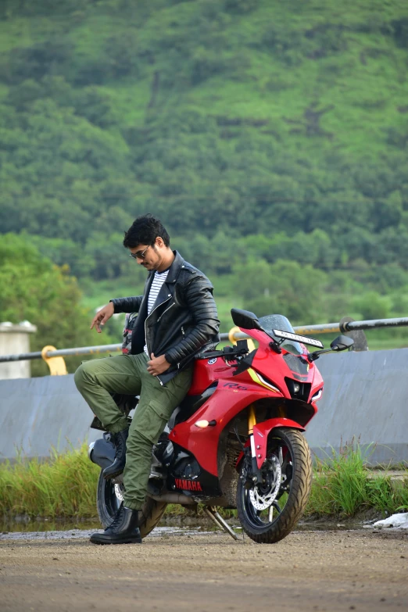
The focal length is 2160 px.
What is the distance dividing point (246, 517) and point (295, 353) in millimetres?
993

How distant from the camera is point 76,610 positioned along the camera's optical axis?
8008mm

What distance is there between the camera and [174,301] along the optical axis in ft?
44.4

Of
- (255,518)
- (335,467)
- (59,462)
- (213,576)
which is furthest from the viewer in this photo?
(59,462)

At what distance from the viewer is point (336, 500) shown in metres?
15.0

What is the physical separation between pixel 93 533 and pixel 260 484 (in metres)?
2.82

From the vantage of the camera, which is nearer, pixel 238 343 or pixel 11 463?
pixel 238 343

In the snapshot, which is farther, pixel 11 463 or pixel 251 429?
pixel 11 463

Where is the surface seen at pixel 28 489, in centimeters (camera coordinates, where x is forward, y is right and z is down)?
(1914, -155, 162)

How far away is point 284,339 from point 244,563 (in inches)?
101

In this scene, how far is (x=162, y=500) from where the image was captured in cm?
1357

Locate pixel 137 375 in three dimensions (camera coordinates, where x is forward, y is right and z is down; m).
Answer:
(14.18, -0.43, 0.46)

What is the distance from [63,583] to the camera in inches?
368

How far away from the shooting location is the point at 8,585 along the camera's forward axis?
9.36 metres

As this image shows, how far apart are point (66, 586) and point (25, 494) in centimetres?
1004

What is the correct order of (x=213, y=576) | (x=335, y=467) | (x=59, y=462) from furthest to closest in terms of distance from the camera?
(x=59, y=462)
(x=335, y=467)
(x=213, y=576)

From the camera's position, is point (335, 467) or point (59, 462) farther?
point (59, 462)

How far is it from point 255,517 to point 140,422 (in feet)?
4.24

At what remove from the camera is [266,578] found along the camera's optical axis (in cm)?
933

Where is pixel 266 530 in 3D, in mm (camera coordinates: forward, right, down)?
(12148, 349, 1259)

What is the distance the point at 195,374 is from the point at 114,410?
89 cm

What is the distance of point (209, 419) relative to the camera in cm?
1278

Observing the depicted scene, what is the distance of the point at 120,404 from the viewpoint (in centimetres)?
1472
